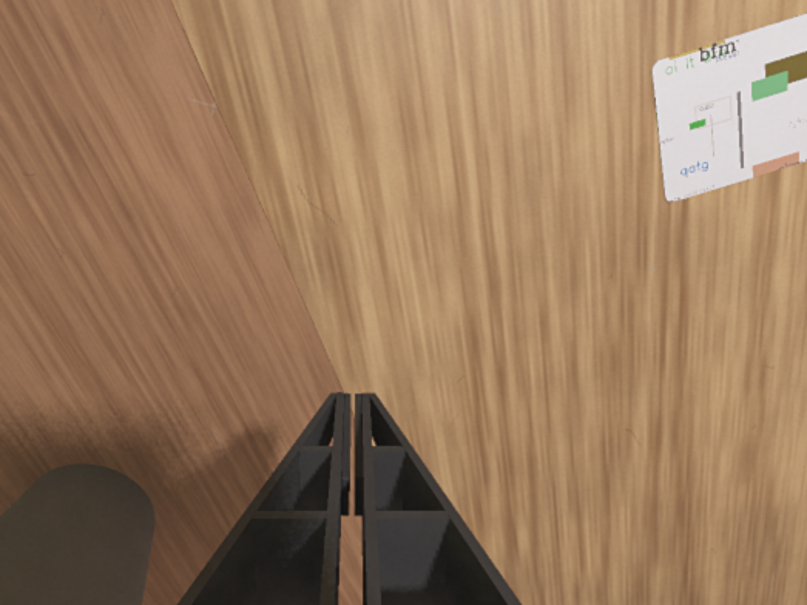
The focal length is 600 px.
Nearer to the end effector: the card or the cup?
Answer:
Nearer: the cup
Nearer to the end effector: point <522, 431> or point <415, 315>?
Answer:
Nearer: point <415, 315>
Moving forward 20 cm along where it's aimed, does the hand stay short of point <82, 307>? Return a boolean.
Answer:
False
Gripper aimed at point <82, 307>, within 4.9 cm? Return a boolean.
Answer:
False
